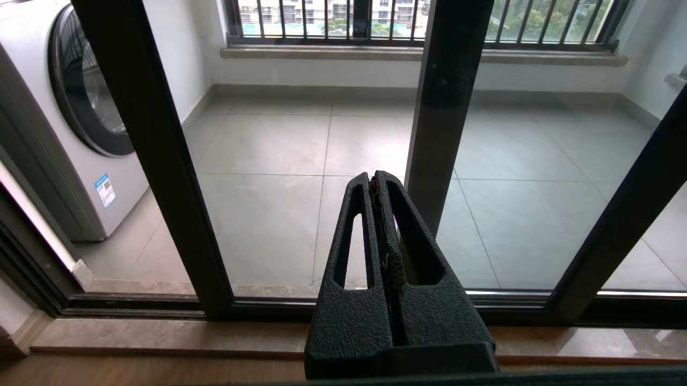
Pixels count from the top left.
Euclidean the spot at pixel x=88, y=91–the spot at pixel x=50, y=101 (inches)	5.2
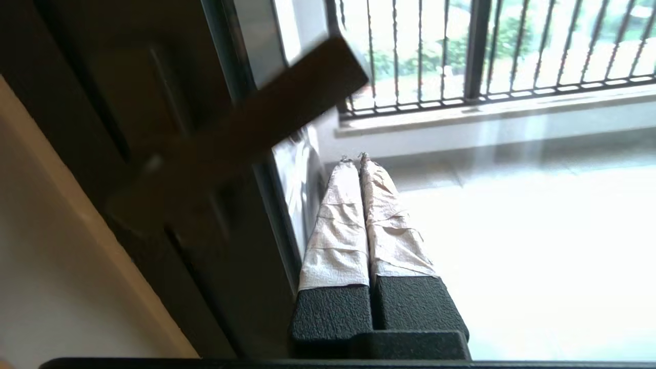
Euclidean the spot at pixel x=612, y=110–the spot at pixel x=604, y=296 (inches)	43.0
